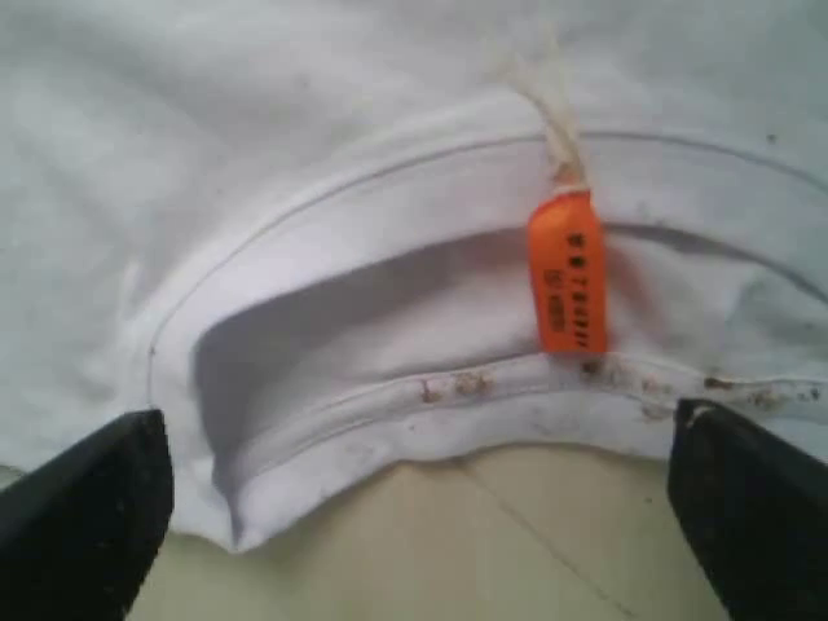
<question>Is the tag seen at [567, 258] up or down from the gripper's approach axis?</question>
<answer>up</answer>
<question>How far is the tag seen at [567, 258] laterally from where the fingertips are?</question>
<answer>2.8 centimeters to the right</answer>
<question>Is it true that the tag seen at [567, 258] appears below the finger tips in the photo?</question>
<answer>no</answer>
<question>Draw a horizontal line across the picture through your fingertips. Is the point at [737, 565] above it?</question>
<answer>no</answer>
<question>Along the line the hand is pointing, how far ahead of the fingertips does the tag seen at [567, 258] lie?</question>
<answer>1.3 centimeters</answer>
